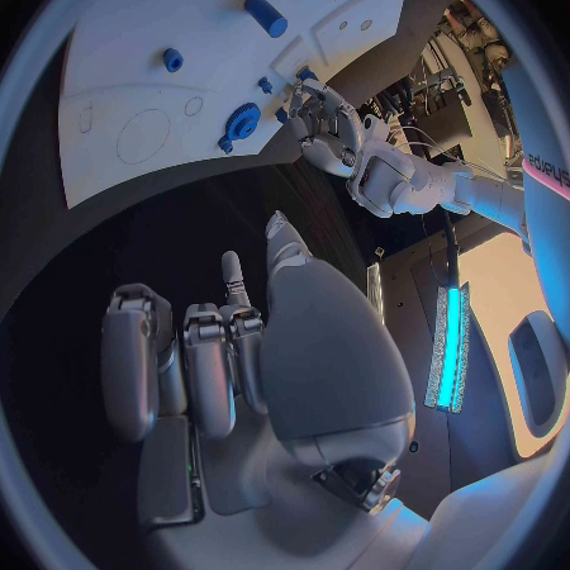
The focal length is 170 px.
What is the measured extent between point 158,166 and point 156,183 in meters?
0.04

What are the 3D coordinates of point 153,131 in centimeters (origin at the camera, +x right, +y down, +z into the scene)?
(-13.8, -13.1, 12.0)

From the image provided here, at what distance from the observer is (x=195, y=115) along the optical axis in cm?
14.9

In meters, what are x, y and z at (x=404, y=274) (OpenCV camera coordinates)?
(1.555, -0.115, 1.902)

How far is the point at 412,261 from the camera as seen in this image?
6.370ft

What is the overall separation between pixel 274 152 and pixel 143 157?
40.3cm

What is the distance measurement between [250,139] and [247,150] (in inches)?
1.37

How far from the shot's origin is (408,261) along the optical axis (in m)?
1.99

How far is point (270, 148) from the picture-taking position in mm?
416

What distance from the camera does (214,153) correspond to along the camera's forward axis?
0.823 feet

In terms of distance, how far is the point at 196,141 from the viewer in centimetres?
19.0

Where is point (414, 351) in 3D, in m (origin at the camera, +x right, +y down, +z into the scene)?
(1.184, 0.481, 1.247)

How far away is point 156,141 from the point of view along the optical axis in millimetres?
133

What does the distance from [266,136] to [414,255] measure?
2.48 m

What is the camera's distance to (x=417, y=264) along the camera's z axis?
185.2 cm

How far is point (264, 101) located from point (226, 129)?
7.2 centimetres

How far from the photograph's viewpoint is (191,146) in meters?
0.19
